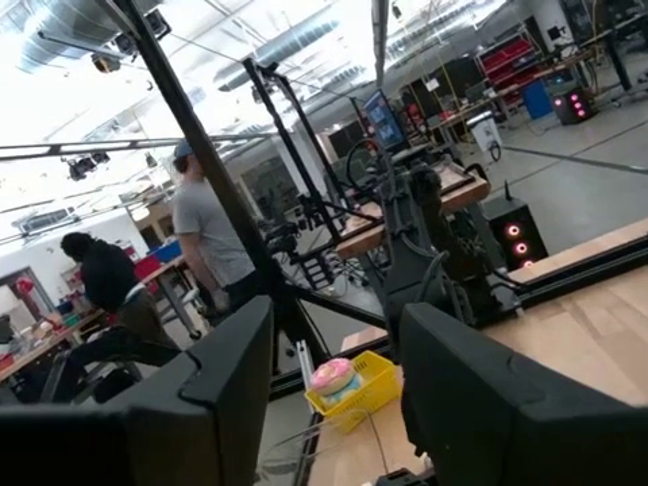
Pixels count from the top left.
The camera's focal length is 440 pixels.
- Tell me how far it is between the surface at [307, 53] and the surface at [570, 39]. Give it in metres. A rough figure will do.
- The distance is about 3.4 m.
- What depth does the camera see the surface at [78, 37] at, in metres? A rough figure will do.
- Somewhere near 2.7 m.
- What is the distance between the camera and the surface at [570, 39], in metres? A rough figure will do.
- Roughly 5.7 m from the viewpoint.
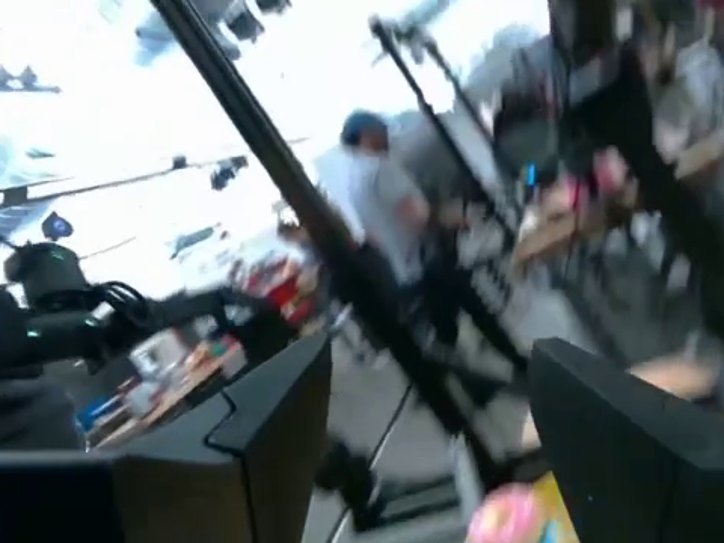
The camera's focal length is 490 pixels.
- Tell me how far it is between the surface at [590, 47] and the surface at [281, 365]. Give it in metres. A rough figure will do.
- The distance is about 0.5 m.
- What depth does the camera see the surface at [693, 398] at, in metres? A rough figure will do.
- Somewhere near 0.6 m.
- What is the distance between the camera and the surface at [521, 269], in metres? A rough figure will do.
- Roughly 1.8 m from the viewpoint.
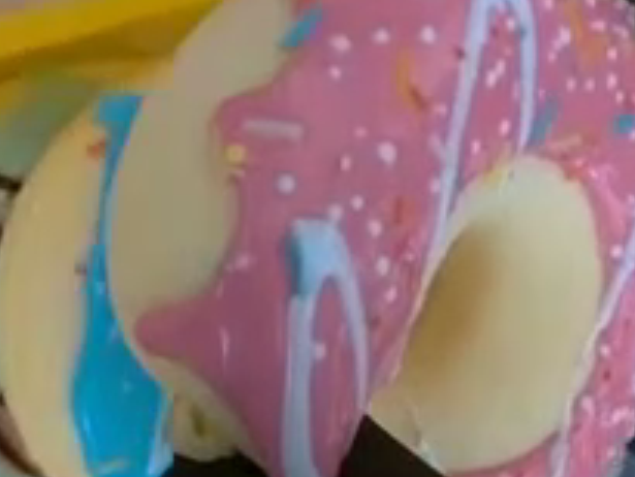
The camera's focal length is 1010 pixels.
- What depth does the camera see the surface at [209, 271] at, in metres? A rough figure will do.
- Somewhere near 0.1 m.
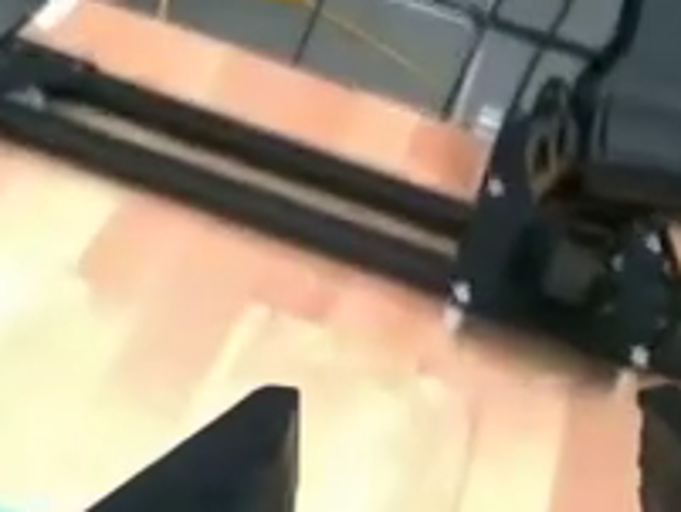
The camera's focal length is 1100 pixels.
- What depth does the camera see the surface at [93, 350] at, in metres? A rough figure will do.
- Somewhere near 0.6 m.
